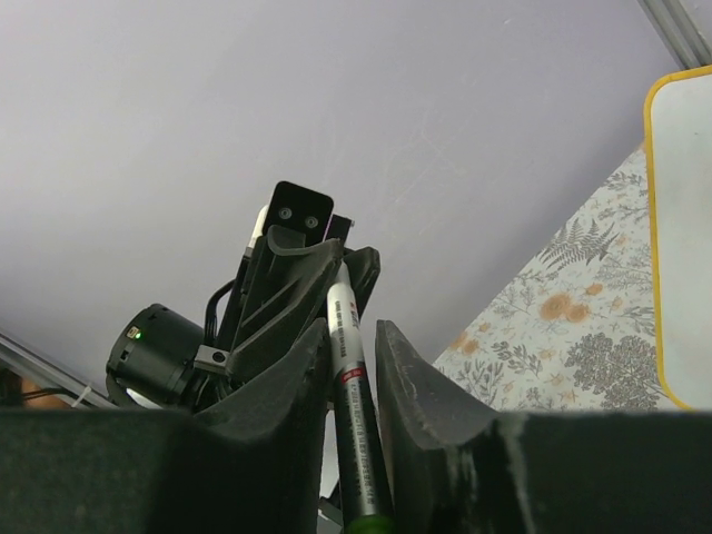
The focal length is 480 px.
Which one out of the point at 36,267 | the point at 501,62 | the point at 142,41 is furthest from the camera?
the point at 501,62

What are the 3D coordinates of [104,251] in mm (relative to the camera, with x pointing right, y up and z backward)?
(-353, 21, -672)

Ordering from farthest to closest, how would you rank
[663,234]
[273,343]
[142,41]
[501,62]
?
[501,62] → [142,41] → [663,234] → [273,343]

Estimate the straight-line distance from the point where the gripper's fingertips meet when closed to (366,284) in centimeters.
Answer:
3.1

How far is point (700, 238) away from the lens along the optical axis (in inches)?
13.88

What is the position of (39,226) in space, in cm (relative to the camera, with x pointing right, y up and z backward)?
(-42.8, 5.5, -64.6)

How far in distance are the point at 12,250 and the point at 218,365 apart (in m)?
0.590

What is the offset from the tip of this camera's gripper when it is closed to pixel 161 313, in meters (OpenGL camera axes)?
(-0.127, -0.010, -0.165)

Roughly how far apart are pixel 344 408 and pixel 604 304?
1.821 ft

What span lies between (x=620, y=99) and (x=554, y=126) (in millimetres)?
121

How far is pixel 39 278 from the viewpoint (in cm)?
66.4

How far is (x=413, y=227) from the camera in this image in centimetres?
75.4

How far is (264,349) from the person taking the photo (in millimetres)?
200

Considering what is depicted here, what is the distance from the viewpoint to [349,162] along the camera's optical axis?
708mm

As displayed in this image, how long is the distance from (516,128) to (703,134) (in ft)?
1.424

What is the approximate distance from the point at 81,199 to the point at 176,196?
12.3 cm

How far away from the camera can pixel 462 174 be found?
0.747 meters

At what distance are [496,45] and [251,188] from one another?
41.5 cm

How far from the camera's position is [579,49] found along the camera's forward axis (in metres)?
0.731

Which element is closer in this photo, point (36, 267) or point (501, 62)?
point (36, 267)

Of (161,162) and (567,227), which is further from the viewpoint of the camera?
(567,227)

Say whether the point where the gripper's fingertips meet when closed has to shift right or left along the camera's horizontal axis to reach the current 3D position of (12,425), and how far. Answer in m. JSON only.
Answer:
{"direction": "left", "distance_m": 0.023}

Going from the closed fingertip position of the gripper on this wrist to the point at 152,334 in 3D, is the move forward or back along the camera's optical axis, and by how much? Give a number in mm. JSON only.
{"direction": "forward", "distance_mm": 150}

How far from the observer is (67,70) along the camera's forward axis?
0.606m

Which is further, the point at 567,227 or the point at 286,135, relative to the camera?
the point at 567,227

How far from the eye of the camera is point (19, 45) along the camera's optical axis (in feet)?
1.929

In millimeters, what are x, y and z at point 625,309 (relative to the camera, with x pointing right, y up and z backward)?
(313, -50, -553)
